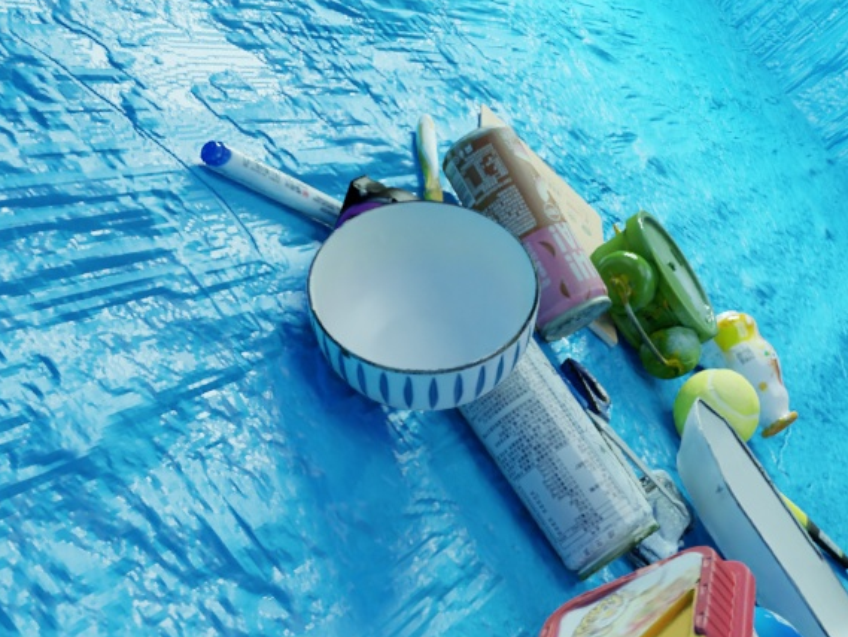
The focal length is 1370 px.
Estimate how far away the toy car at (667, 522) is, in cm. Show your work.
Edges: (661, 469), (650, 563)
True size ≈ 6.0 cm
Apparent size = √((661 - 650)² + (563 - 469)²) = 95 px
Depth = focal length · true size / apparent size = 1370 · 6.0 / 95 = 86.5 cm
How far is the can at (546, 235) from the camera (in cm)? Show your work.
Edges: (469, 133), (584, 327)
True size ≈ 15.5 cm
Apparent size = √((584 - 469)² + (327 - 133)²) = 226 px
Depth = focal length · true size / apparent size = 1370 · 15.5 / 226 = 94.0 cm
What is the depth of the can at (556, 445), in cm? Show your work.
Edges: (503, 379), (624, 554)
True size ≈ 11.9 cm
Apparent size = √((624 - 503)² + (554 - 379)²) = 213 px
Depth = focal length · true size / apparent size = 1370 · 11.9 / 213 = 76.5 cm
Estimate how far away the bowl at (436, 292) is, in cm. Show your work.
Edges: (306, 301), (537, 301)
True size ≈ 11.9 cm
Apparent size = 537 - 306 = 231 px
Depth = focal length · true size / apparent size = 1370 · 11.9 / 231 = 70.6 cm
